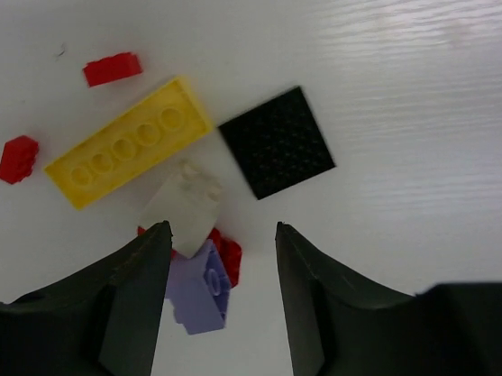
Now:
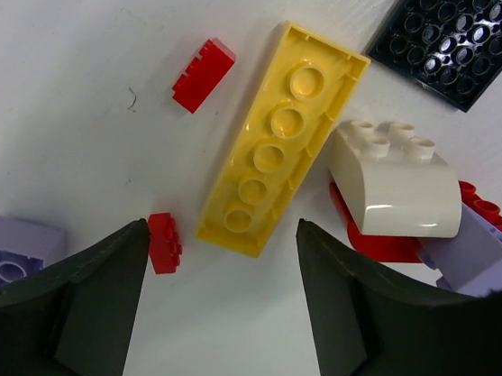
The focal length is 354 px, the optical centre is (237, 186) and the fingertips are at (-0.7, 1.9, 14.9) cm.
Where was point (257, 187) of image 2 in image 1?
[105, 162]
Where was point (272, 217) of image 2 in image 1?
[104, 189]
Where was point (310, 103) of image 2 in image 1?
[167, 131]
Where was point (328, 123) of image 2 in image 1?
[172, 150]
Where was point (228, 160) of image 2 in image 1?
[96, 132]
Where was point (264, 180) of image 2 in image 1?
[113, 161]
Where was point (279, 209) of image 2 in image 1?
[112, 186]
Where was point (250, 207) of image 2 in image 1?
[92, 173]
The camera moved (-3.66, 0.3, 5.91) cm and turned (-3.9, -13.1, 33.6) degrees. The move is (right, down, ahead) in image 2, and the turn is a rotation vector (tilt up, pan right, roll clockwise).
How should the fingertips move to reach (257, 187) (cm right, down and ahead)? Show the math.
Same point in image 1: (105, 162)
Lens distortion: small
With the camera's turn undone = (105, 162) rotated by (3.9, 13.1, -33.6) degrees = (189, 192)
Disparity in x = 189 - 257 = -68 px
Pixels from centre = 189 - 237 = -48 px
Depth = (focal length · move right - pixels from centre · move ahead) / disparity = (354 · (-3.66) - (-48) · 5.91) / (-68) = (-1295.64 - (-283.68)) / (-68) = -1011.96 / (-68) = 14.9 cm
Right of the camera = (x - centre x) · depth / focal length = (257 - 237) · 14.9 / 354 = 0.8 cm
Down from the camera = (y - centre y) · depth / focal length = (187 - 186) · 14.9 / 354 = 0.0 cm
From the fingertips = (right, down, depth) - fingertips = (0.8, 0.0, 14.9) - (-0.7, 1.9, 14.9) = (1.5, -1.9, 0.0) cm
Between the fingers? maybe
